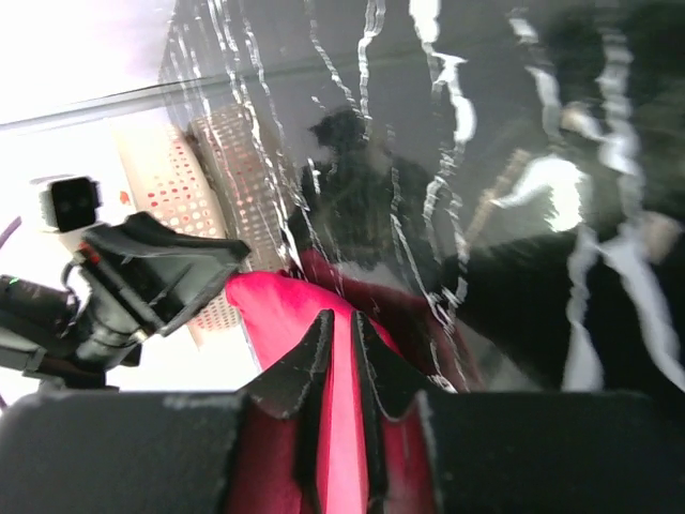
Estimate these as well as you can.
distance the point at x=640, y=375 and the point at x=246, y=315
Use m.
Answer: 0.275 metres or so.
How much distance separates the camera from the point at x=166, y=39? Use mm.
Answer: Maybe 436 millimetres.
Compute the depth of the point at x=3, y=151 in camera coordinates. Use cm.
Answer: Its depth is about 62.2 centimetres.
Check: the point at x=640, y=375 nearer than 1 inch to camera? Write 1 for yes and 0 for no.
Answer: 0
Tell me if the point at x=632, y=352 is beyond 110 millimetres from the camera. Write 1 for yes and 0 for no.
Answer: 0
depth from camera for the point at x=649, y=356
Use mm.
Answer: Its depth is about 71 millimetres.
